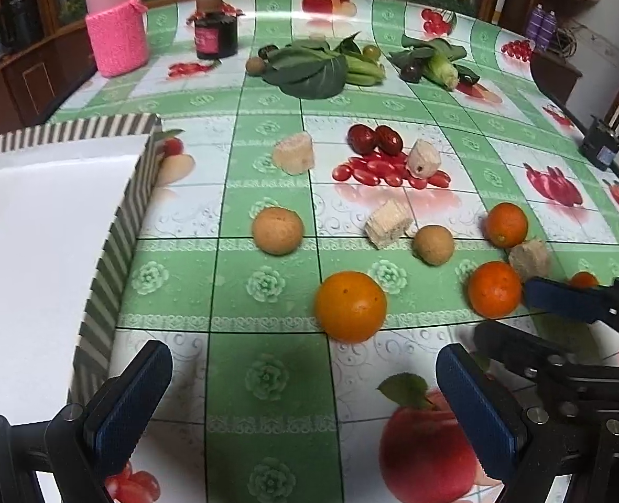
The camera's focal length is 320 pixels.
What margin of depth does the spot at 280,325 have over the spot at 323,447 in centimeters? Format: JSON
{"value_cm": 3.5}

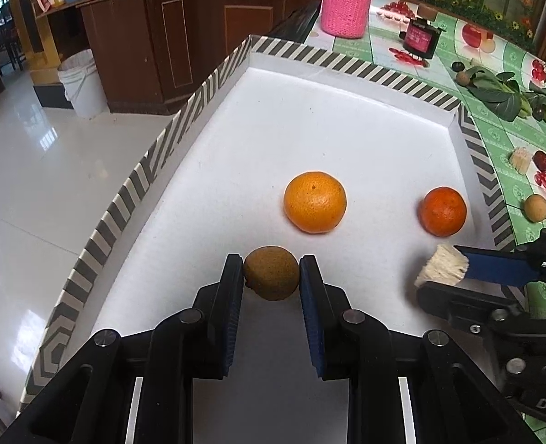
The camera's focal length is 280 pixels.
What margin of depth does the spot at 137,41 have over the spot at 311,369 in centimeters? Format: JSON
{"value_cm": 89.3}

